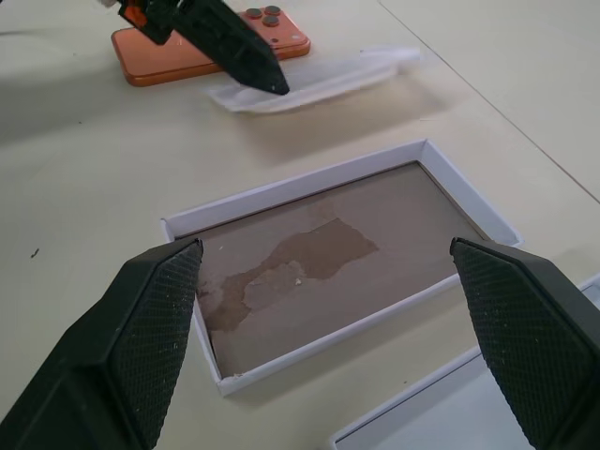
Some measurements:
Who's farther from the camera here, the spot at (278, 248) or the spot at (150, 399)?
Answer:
the spot at (278, 248)
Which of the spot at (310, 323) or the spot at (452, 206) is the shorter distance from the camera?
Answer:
the spot at (310, 323)
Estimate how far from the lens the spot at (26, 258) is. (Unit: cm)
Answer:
about 22.2 cm
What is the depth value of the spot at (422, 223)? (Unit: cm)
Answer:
about 25.5 cm
